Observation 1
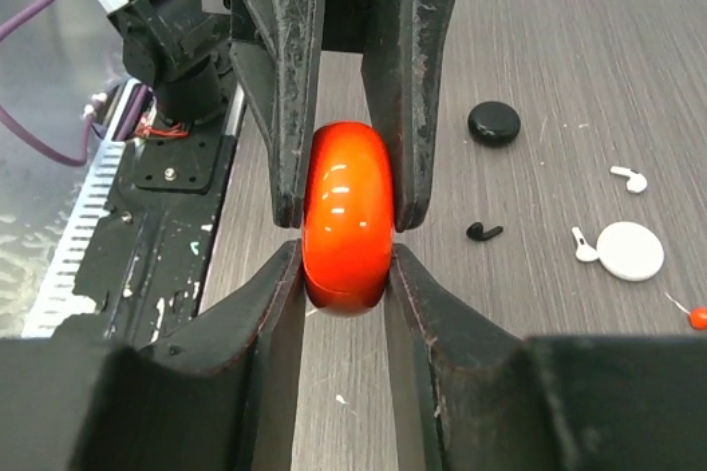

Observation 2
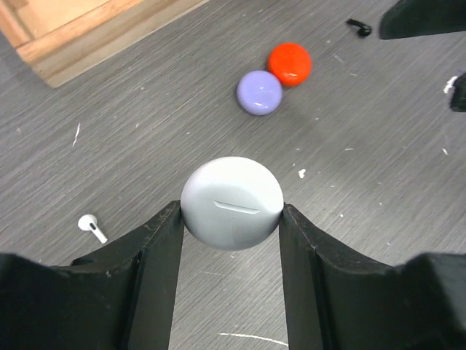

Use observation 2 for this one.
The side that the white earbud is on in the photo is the left.
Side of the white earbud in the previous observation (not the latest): right.
